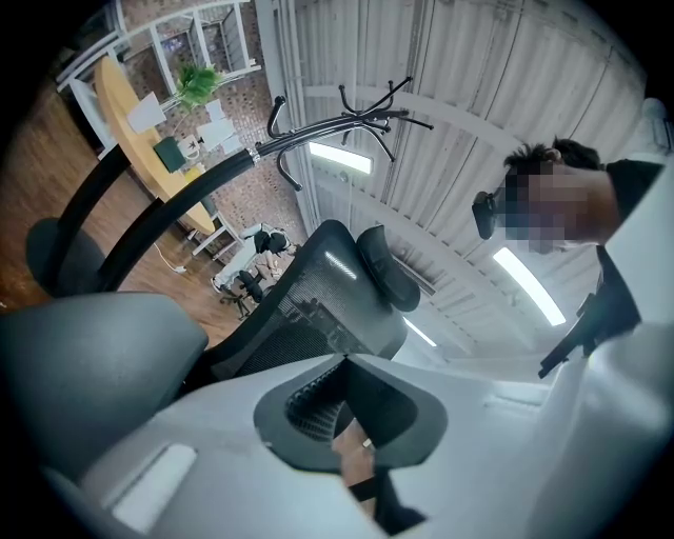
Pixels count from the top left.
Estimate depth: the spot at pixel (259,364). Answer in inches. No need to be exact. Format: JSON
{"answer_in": 11}
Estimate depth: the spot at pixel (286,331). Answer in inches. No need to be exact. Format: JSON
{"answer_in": 13}
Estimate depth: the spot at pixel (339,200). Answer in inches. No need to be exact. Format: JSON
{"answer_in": 121}
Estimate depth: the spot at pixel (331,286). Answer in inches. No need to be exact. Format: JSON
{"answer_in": 16}
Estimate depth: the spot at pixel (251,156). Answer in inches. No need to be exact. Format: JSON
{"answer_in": 11}
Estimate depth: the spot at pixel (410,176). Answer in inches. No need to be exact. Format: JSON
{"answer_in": 73}
